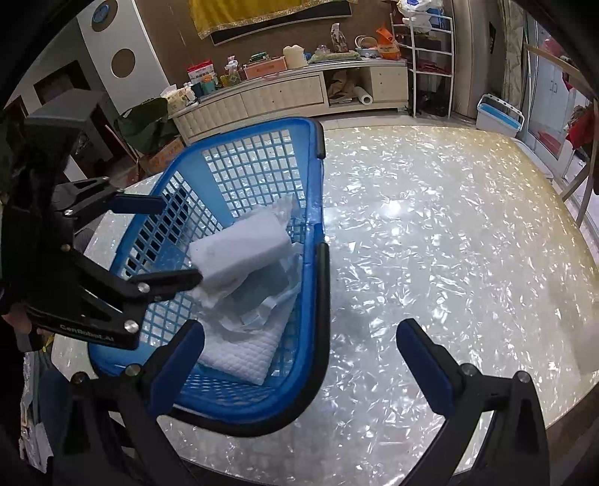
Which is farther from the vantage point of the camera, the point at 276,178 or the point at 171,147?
the point at 171,147

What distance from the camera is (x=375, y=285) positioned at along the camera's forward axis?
9.05 inches

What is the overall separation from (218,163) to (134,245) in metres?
0.15

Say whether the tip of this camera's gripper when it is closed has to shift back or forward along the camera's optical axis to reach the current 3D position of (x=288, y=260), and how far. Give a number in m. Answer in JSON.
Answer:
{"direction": "forward", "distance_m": 0.092}

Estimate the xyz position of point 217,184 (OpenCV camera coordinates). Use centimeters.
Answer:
(-10.8, -9.1, 27.6)

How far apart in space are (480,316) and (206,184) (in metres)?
0.35

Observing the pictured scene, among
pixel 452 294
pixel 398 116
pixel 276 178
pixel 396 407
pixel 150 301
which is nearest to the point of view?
pixel 150 301

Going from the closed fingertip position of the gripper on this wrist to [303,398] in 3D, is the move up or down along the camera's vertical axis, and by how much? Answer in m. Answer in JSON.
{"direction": "down", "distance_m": 0.017}

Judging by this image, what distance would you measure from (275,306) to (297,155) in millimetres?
163

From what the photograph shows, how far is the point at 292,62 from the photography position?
41.74 inches

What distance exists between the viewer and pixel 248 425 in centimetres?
6.9

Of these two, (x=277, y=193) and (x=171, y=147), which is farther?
(x=171, y=147)

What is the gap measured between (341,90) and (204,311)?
175.1cm

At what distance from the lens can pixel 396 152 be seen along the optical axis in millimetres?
353

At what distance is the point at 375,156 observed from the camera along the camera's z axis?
0.36 m

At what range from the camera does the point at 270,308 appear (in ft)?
0.63

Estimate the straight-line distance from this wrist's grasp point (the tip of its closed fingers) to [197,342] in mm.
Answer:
61

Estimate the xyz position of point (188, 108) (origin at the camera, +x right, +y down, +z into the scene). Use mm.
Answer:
(-789, -1031, 1238)

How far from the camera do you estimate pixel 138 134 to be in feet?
3.41

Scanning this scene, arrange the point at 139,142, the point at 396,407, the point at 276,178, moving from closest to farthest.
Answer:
the point at 396,407
the point at 276,178
the point at 139,142

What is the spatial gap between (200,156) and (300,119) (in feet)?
0.42

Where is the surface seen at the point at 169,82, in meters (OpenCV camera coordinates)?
(-1.136, -1.490, 1.314)

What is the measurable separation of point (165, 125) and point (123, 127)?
0.32 metres

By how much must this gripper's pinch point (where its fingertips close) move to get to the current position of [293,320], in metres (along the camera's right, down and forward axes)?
(-0.008, 0.029, 0.091)

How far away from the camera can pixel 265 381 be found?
0.603ft

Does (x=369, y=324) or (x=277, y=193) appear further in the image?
(x=277, y=193)

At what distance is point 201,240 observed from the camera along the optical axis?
0.21 meters
